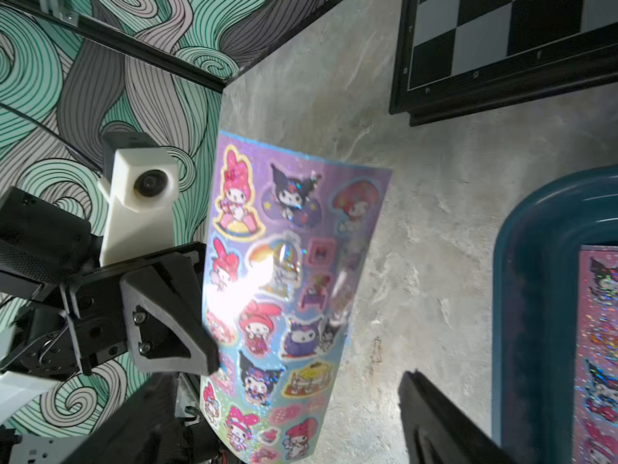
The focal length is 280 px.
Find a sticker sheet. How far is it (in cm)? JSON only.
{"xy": [294, 212], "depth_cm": 10.2}
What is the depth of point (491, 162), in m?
0.24
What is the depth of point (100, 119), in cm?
67.7
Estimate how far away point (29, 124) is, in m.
0.61
